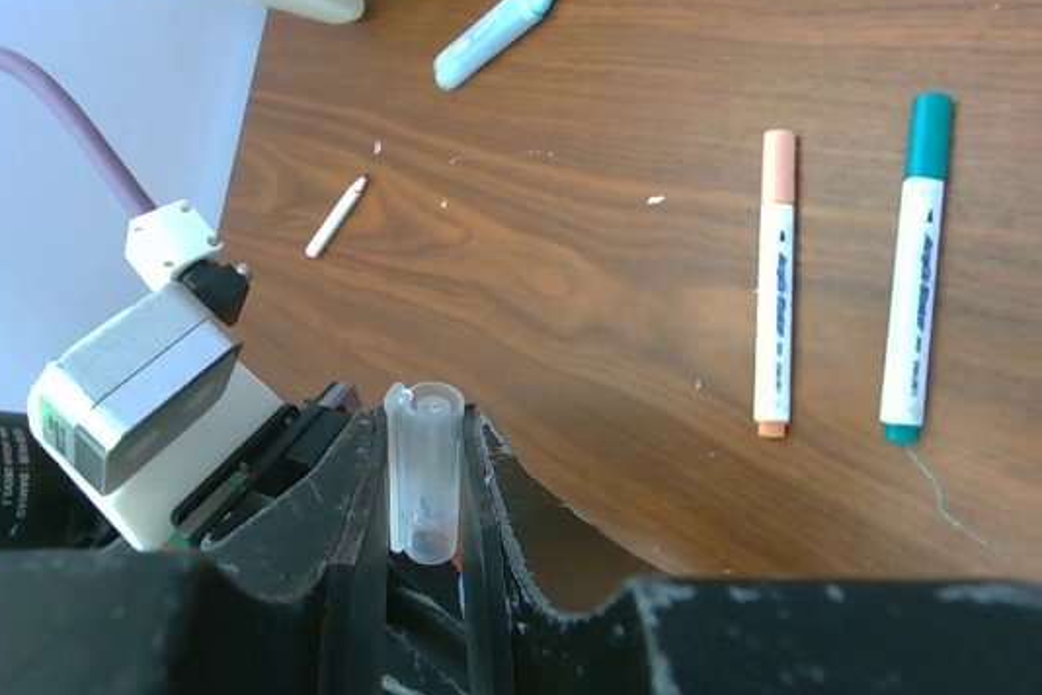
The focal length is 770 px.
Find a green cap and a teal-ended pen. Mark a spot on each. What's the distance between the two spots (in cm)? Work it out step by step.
Green cap: at (927, 161), depth ≈ 26.2 cm
Teal-ended pen: at (914, 291), depth ≈ 26.3 cm
Offset across the image ≈ 4.5 cm
Depth offset = 26.3 − 26.2 = 0.1 cm
Straight-line distance = √(offset across the image² + depth offset²) = √(4.5² + 0.1²) = 4.5 cm
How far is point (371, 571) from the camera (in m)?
0.087
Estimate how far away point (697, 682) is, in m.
0.031
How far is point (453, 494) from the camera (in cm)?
15.1
